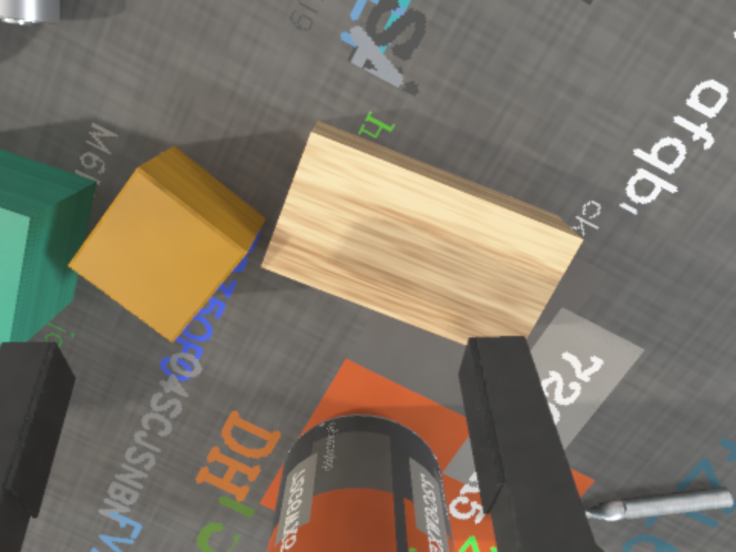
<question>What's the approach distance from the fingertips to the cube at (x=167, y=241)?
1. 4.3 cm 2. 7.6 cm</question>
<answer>1.</answer>
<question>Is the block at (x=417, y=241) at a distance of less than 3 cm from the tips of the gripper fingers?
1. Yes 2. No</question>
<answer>2.</answer>
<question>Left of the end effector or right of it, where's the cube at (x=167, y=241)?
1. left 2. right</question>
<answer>1.</answer>
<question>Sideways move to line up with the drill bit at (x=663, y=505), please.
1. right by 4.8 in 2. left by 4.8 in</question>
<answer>1.</answer>
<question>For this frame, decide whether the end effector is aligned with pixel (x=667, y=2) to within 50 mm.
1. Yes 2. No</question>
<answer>2.</answer>
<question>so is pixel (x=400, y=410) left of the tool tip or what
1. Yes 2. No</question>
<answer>2.</answer>
